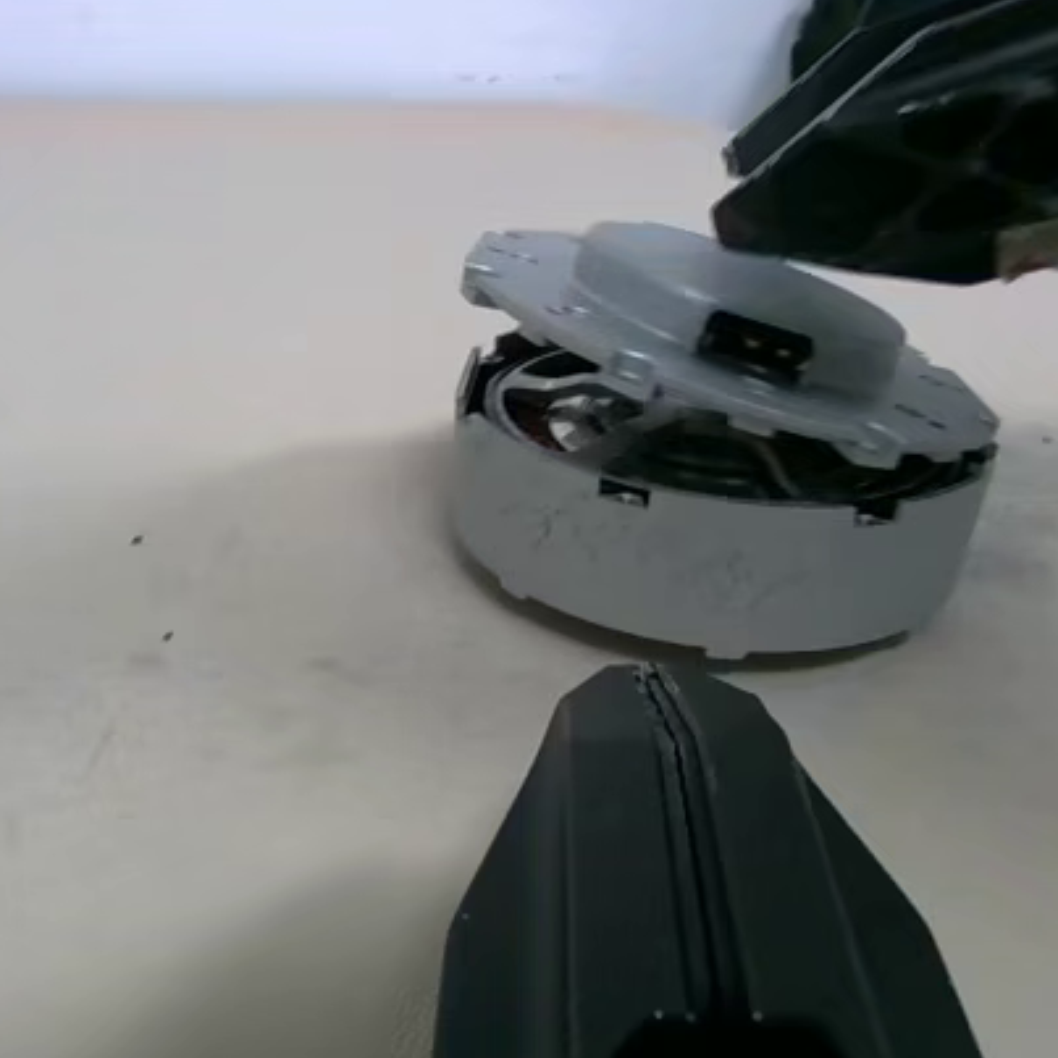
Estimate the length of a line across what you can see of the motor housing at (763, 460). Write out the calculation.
Physical size ≈ 7.4 cm
Endpoints: (463, 380), (977, 518)
Size in the image = √((977 − 463)² + (518 − 380)²) = 532 px
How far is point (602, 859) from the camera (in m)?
0.064
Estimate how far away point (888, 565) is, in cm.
13.6
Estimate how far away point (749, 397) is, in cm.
12.8
